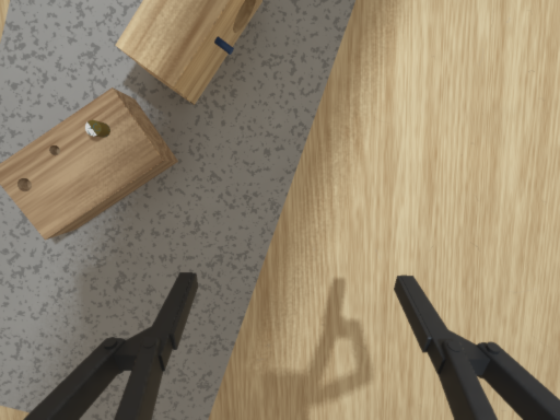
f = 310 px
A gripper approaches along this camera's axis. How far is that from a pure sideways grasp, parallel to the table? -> 81°
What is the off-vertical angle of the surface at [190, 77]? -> 0°
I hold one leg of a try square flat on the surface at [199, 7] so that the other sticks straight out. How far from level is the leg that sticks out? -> 90°
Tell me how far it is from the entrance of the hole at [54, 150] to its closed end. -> 0.7 cm
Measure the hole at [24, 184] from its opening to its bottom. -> 0.8 cm
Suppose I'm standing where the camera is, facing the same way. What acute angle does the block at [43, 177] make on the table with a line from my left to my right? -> 33°
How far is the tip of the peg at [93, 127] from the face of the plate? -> 1.1 cm
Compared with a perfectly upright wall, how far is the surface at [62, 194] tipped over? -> 90°
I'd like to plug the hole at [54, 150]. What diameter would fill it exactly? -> 0.6 cm
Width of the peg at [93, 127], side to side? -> 0.9 cm
